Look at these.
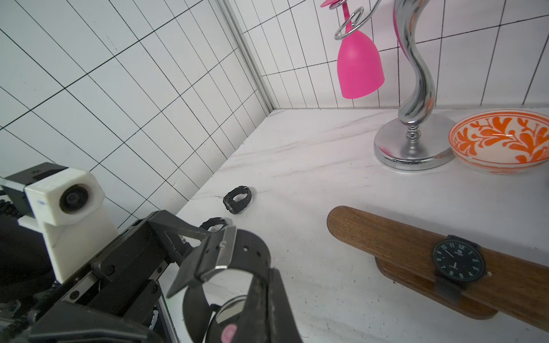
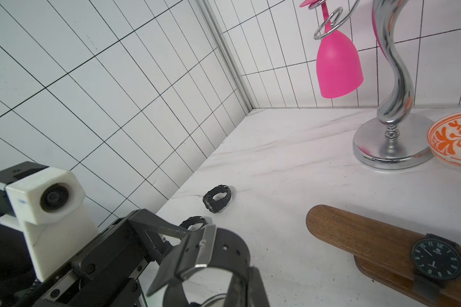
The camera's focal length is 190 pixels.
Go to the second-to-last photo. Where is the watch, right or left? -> Right.
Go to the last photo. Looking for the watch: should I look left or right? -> Right.
